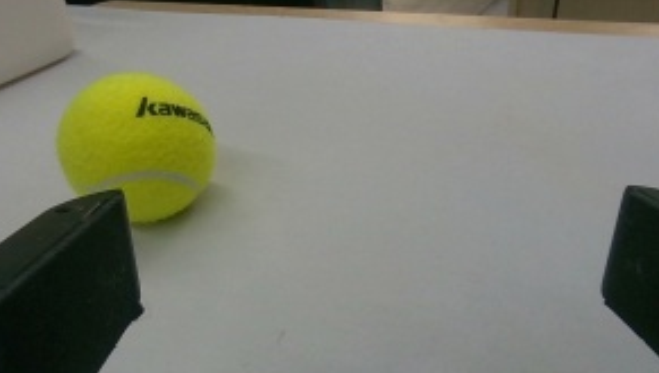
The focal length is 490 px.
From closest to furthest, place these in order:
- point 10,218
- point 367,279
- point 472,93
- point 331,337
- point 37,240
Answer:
point 37,240 < point 331,337 < point 367,279 < point 10,218 < point 472,93

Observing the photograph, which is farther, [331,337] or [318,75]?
[318,75]

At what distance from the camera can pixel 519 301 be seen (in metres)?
0.165

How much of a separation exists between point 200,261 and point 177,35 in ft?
1.161

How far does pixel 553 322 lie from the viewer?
0.156 metres

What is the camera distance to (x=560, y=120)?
0.858ft

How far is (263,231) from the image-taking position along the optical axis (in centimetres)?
21.5

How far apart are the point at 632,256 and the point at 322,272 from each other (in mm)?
120

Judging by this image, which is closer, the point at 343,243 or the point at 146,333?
the point at 146,333

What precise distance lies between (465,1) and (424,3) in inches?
8.25

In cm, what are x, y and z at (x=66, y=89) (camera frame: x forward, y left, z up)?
(39.8, 20.9, 7.7)

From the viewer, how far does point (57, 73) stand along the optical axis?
0.434 meters

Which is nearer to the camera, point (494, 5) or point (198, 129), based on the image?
point (198, 129)

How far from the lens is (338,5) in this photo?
1855 mm

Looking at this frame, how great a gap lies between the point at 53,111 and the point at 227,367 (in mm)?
288

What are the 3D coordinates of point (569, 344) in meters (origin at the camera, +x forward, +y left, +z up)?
(0.148, -0.074, -0.049)

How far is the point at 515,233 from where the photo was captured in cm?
19.2

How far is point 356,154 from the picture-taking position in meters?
0.259

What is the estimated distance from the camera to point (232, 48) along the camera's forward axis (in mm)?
436

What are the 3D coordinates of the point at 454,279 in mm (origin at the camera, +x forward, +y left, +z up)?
(177, -45, -34)

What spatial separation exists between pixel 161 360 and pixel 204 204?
0.090m

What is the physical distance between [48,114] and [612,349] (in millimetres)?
372

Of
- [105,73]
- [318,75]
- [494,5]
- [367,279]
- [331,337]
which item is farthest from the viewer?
[494,5]
